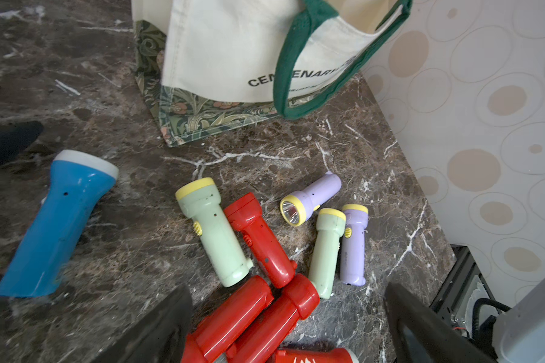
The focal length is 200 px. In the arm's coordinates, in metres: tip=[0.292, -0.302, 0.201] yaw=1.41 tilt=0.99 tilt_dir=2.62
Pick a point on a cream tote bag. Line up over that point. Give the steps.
Cream tote bag: pixel (220, 62)
Going straight down, the gripper lands at: (212, 287)
Error right in the picture: about -0.045 m (measured in the arm's xy plane; from this camera angle, the point appears right of the landing spot)
Error up in the picture: about 0.177 m
Picture right, in the arm's axes = (cos(yaw), sin(yaw)) = (cos(1.41), sin(1.41)) = (0.160, 0.987)
Picture up, in the arm's axes = (-sin(yaw), cos(yaw)) = (-0.987, 0.160)
Move = error right * picture right + error up * picture up = -0.045 * (0.160, 0.987) + 0.177 * (-0.987, 0.160) = (-0.182, -0.016) m
Goal = tip + move = (0.292, -0.302) + (-0.182, -0.016) = (0.110, -0.318) m
Length of the move = sqrt((-0.182)^2 + (-0.016)^2) = 0.183 m
Lined up before the move (within 0.02 m)? 0.183 >= 0.02, so no
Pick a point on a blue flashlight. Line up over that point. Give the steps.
Blue flashlight: pixel (62, 220)
Going straight down, the gripper lands at: (212, 287)
Error right in the picture: about -0.141 m
Error up in the picture: about 0.052 m
Picture right, in the arm's axes = (cos(yaw), sin(yaw)) = (cos(1.41), sin(1.41)) = (0.160, 0.987)
Picture up, in the arm's axes = (-sin(yaw), cos(yaw)) = (-0.987, 0.160)
Move = error right * picture right + error up * picture up = -0.141 * (0.160, 0.987) + 0.052 * (-0.987, 0.160) = (-0.074, -0.131) m
Goal = tip + move = (0.292, -0.302) + (-0.074, -0.131) = (0.218, -0.433) m
Length of the move = sqrt((-0.074)^2 + (-0.131)^2) = 0.150 m
Lined up before the move (within 0.02 m)? 0.150 >= 0.02, so no
